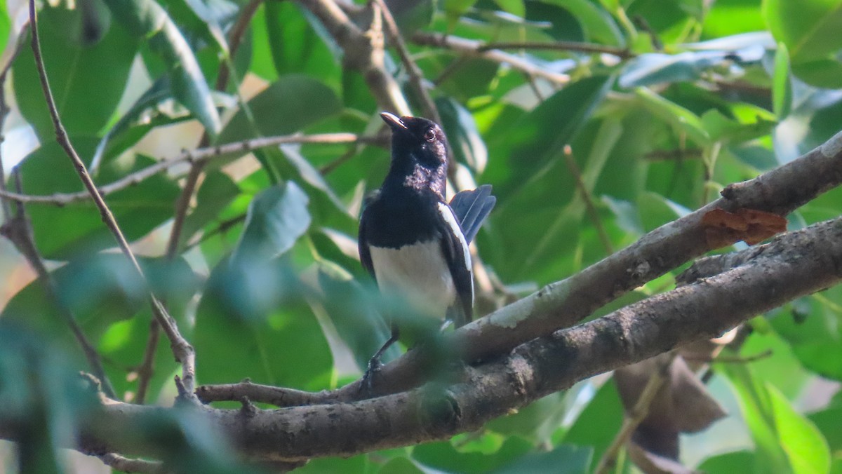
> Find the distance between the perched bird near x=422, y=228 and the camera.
about 58.1 centimetres
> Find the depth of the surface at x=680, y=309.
about 41.2 centimetres
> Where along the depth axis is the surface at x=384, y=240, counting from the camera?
about 57.9 centimetres
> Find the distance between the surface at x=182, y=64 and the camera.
about 52.3 centimetres
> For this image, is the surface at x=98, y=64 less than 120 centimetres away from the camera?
yes
